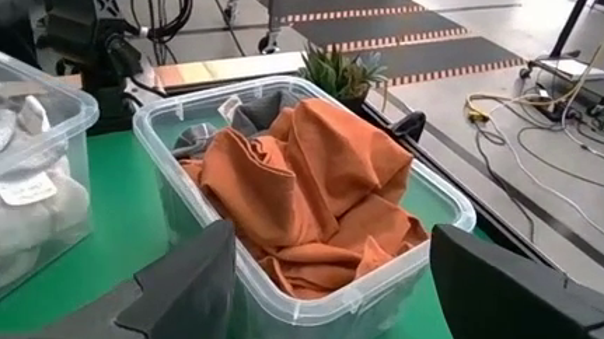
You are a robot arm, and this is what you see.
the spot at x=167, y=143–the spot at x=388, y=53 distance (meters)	2.93
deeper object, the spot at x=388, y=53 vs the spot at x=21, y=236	spot at x=388, y=53
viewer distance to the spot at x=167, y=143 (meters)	0.41
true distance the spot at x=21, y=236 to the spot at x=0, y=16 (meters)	0.18
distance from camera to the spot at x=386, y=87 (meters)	2.50
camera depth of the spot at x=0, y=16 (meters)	0.33
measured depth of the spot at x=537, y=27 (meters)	3.99
